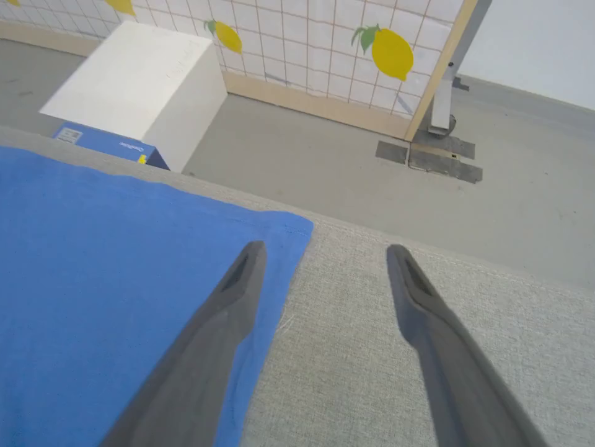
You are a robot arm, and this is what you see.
I want to know how far the white box at (x=135, y=87) is from the camera. No need to be exact.

About 23 inches

distance from camera to the point at (x=501, y=129)? No need to be exact.

About 28 inches

I'm wondering how far the blue garment at (x=74, y=266) is from the white box at (x=135, y=87). No need to be exact.

About 20 inches

Which of these two is further from the camera: the point at (x=135, y=377), the blue garment at (x=74, y=266)?

The blue garment at (x=74, y=266)

